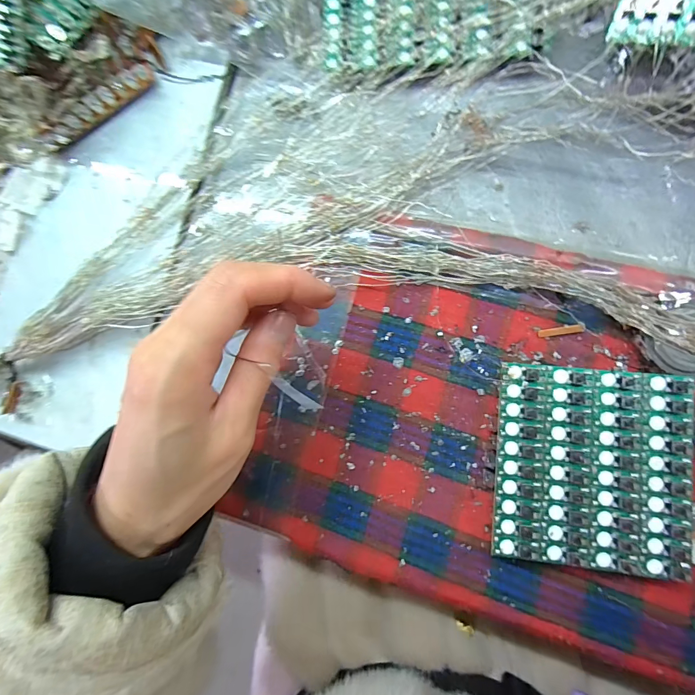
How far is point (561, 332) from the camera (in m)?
0.19
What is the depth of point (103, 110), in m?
0.24
